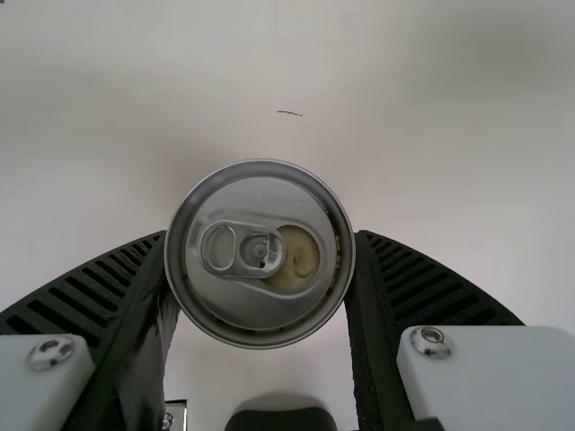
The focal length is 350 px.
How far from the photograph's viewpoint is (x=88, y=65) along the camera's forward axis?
297mm

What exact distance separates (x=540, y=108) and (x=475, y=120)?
3.03 inches

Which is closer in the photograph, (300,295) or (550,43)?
(300,295)

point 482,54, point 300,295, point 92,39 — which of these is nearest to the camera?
point 300,295

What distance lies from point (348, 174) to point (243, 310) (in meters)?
0.237

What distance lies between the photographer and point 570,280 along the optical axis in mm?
347

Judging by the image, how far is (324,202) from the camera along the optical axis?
0.370 ft

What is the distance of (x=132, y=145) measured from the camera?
0.297 m

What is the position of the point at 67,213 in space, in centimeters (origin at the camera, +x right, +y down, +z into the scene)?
(-18.0, 0.3, 28.5)

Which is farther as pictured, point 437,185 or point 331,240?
point 437,185

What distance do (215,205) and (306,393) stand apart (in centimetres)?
25.0

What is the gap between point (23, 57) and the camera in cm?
29.0

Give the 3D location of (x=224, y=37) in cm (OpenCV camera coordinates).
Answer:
(-5.8, -15.8, 31.8)

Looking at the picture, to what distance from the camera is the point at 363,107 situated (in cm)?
33.2

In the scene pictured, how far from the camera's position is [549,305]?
1.120ft

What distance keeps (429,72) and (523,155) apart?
0.419 ft

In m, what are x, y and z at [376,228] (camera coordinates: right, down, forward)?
(0.082, 0.017, 0.323)

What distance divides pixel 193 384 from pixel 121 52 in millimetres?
290

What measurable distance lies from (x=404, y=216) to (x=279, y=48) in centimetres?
19.5

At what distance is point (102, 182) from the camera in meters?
0.291

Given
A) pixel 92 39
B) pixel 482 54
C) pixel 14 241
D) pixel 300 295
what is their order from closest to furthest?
pixel 300 295 → pixel 14 241 → pixel 92 39 → pixel 482 54

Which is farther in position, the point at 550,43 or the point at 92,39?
the point at 550,43

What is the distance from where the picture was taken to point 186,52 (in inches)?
12.25
